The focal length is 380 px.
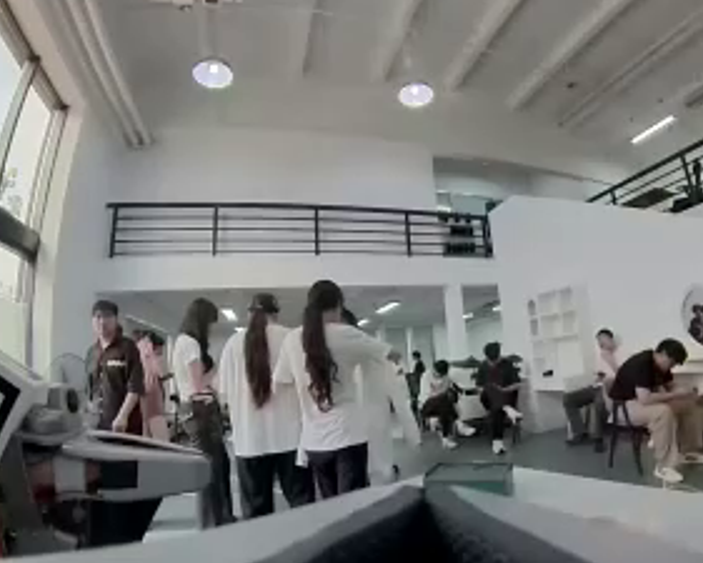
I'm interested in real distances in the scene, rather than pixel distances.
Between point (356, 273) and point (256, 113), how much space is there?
309.5cm

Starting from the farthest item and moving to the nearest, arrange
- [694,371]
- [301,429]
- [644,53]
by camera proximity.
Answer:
[644,53], [694,371], [301,429]

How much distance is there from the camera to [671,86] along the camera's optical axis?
4.600 metres

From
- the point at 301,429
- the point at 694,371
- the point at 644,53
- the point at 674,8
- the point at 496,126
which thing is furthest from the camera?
the point at 496,126

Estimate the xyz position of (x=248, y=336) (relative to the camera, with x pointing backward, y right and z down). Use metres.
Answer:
(-2.090, -0.573, 0.301)

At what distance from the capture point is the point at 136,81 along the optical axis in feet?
17.993

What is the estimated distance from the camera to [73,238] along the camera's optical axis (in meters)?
4.332

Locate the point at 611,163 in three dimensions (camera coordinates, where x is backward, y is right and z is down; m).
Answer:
(-6.758, 5.523, -2.653)

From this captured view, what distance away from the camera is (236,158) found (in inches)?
226.85

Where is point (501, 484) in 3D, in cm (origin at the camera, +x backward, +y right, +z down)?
(-92.1, 40.8, 57.8)

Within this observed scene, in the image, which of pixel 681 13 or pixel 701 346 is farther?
pixel 681 13

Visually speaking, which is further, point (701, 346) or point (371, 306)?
point (371, 306)

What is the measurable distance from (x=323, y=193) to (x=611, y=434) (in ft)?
16.679

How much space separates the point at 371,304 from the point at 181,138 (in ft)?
13.172

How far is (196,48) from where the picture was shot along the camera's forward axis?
510.5 centimetres

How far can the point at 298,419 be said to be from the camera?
2.073 metres

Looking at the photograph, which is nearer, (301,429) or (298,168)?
(301,429)

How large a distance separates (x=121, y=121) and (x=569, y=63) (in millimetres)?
7159

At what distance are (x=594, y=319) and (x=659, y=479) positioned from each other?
233.6cm

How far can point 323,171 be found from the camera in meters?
5.995

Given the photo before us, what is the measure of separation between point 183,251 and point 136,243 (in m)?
0.714

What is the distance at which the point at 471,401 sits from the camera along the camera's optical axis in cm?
461.7

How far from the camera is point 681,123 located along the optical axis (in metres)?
4.913
